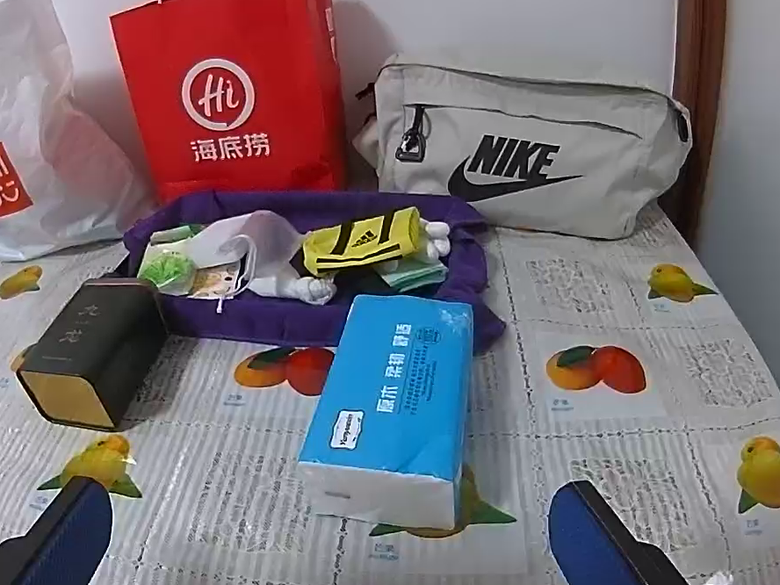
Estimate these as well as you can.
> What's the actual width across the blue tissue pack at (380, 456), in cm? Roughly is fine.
Roughly 9 cm
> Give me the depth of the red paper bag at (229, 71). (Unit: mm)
Roughly 527 mm
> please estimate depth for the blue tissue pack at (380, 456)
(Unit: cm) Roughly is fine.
Roughly 29 cm
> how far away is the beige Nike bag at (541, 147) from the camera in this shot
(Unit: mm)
Roughly 506 mm
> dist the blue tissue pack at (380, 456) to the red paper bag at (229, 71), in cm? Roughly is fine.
Roughly 44 cm
